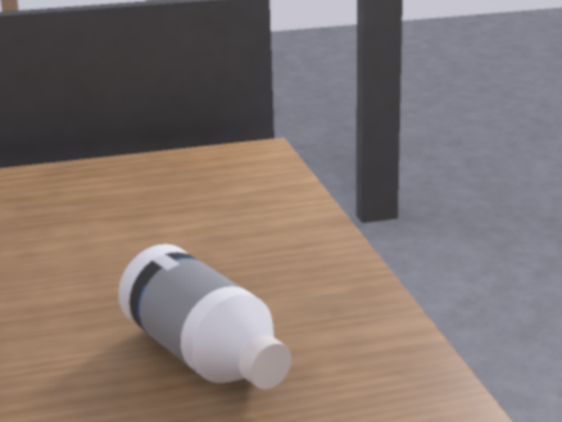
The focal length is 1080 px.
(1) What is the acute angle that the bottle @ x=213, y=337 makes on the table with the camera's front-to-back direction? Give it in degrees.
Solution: ~35 deg.
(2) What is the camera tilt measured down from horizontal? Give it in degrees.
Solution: ~23 deg.
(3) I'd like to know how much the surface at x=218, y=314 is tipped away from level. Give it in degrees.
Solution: ~41 deg.
